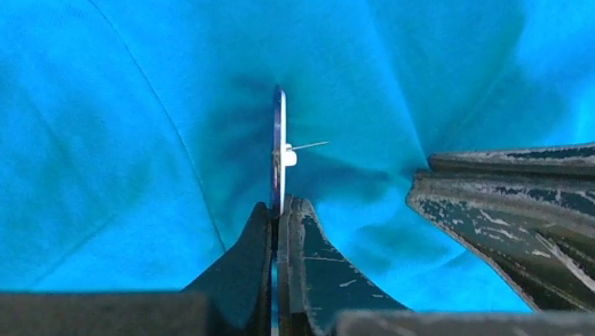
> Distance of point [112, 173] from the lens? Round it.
6 inches
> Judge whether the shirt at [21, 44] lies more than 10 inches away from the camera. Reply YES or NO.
NO
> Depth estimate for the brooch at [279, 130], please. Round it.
5 inches
